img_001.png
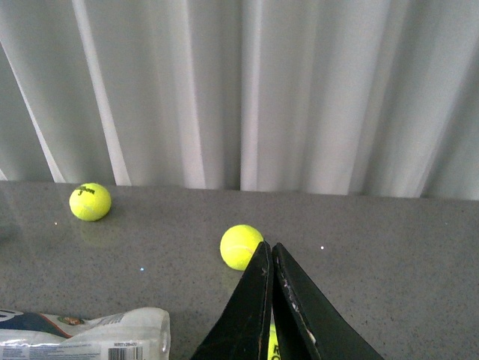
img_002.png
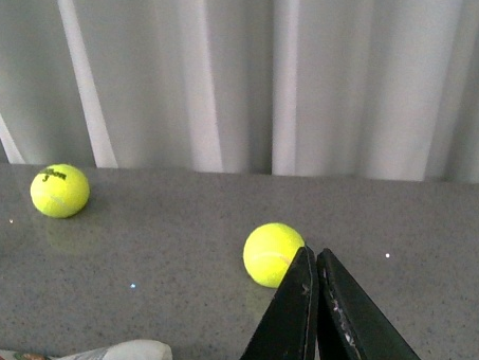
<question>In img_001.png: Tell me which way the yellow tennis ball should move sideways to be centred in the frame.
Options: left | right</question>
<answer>right</answer>
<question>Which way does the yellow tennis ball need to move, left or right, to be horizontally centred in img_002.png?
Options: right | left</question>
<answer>right</answer>
